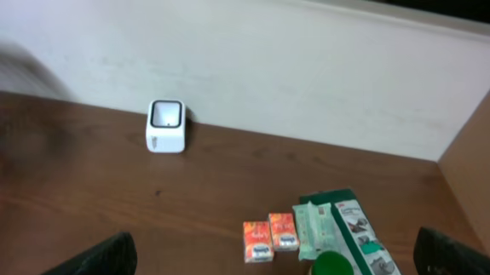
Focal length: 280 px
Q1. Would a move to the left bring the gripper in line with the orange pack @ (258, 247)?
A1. yes

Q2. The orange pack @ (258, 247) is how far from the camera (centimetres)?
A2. I'd estimate 52cm.

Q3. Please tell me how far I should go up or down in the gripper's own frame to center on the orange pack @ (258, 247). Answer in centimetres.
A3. Go 31cm down.

